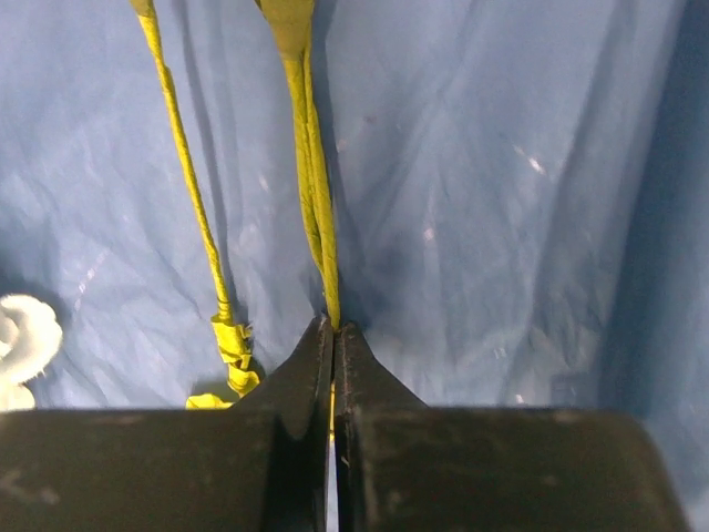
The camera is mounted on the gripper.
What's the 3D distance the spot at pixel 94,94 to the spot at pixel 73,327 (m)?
0.078m

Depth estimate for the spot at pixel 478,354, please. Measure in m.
0.140m

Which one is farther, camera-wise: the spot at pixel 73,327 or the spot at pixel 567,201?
The spot at pixel 73,327

